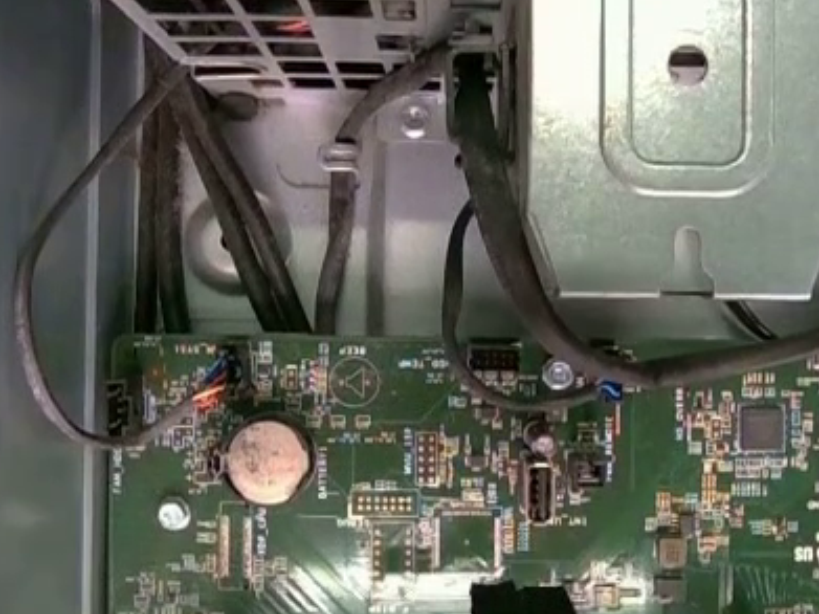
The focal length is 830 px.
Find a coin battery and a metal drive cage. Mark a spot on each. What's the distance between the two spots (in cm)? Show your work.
Coin battery: at (264, 457), depth ≈ 19.8 cm
Metal drive cage: at (681, 32), depth ≈ 12.6 cm
Gap in the image plane ≈ 11.3 cm
Depth gap = 19.8 - 12.6 = 7.2 cm
Distance = √(gap in the image plane² + depth gap²) = √(11.3² + 7.2²) = 13.4 cm
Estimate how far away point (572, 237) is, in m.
0.125
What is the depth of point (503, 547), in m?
0.206
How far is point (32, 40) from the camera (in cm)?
16.9
